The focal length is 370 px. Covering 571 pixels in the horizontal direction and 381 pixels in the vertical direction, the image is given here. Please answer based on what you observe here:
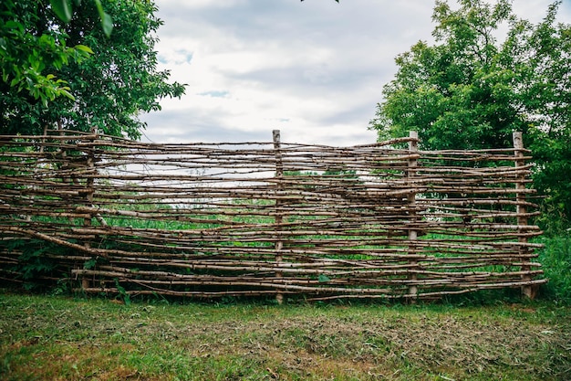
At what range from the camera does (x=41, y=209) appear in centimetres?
431

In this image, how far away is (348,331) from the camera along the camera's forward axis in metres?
2.80

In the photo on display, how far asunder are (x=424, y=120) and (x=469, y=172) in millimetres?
9062

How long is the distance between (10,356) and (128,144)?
8.42ft

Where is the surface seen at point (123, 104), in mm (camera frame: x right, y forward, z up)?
(-3309, 7633, 1753)

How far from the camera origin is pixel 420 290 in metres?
4.27

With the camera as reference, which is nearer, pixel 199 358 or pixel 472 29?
pixel 199 358

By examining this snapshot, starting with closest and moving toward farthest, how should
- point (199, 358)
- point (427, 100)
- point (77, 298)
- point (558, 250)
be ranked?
1. point (199, 358)
2. point (77, 298)
3. point (558, 250)
4. point (427, 100)

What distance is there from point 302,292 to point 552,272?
124 inches

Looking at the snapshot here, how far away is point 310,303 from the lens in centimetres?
400

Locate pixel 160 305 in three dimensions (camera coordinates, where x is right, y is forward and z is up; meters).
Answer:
(-1.29, 3.85, -1.18)

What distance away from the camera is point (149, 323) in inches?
117

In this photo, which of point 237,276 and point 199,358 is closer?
point 199,358

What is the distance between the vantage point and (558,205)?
34.1 feet

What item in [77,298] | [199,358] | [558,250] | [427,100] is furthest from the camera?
[427,100]

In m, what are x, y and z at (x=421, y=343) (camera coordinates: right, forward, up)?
(0.97, 2.65, -1.09)

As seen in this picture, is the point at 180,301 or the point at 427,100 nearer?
the point at 180,301

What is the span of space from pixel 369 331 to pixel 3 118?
693 cm

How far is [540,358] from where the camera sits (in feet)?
8.35

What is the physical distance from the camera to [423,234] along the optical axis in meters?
4.20

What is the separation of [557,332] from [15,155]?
5680 mm

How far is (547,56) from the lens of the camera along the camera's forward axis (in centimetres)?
1293

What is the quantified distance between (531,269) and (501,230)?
2.05ft
